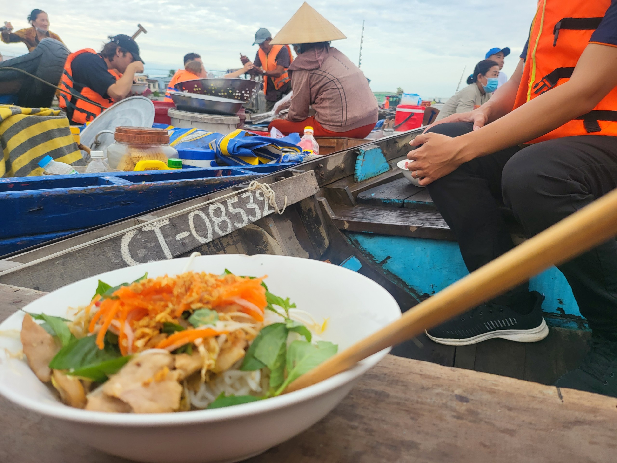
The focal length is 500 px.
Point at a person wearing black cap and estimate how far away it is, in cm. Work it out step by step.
Location: (98, 78)
Opposite edges: (65, 110), (136, 43)
Size in the image = √((136 - 65)² + (110 - 43)²) = 98 px
Real size ≈ 70.0 cm
Distance = focal length · real size / size in the image = 500 · 70.0 / 98 = 357.1 cm
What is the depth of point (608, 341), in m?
1.288
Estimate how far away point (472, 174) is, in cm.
151.5
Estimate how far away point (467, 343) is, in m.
1.549
